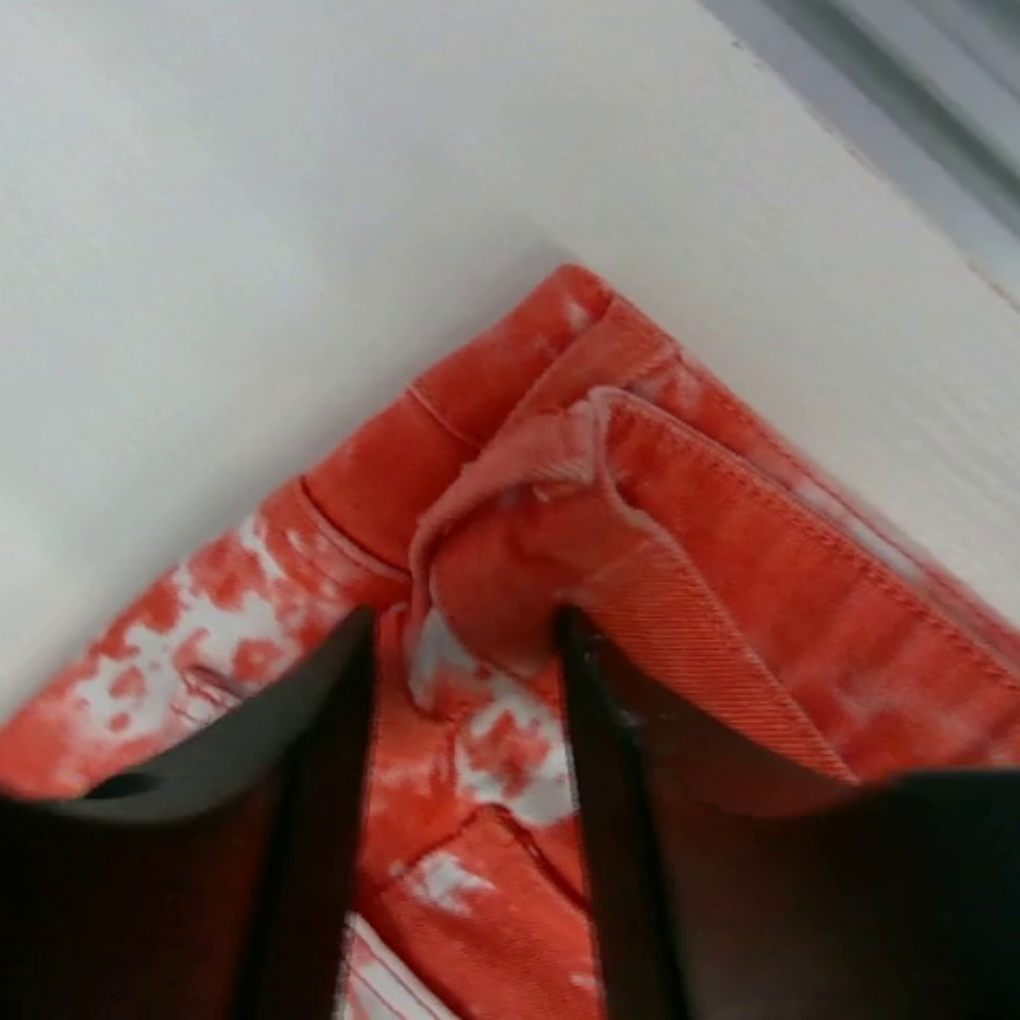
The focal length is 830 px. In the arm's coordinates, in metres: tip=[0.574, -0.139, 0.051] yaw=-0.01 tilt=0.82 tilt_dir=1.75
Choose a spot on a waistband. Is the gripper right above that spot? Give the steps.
Waistband: pixel (545, 500)
Where the gripper would land: (465, 628)
Offset right in the picture: about 0.015 m
Offset up in the picture: about 0.023 m
Picture right, in the arm's axes = (cos(yaw), sin(yaw)) = (cos(-0.01), sin(-0.01)) = (1.000, -0.010)
Picture up, in the arm's axes = (-sin(yaw), cos(yaw)) = (0.010, 1.000)
Move = offset right * picture right + offset up * picture up = 0.015 * (1.000, -0.010) + 0.023 * (0.010, 1.000) = (0.015, 0.023) m
Goal = tip + move = (0.574, -0.139) + (0.015, 0.023) = (0.589, -0.116) m
Length of the move = sqrt(0.015^2 + 0.023^2) = 0.027 m
Lined up (within 0.02 m)? 0.027 >= 0.02, so no
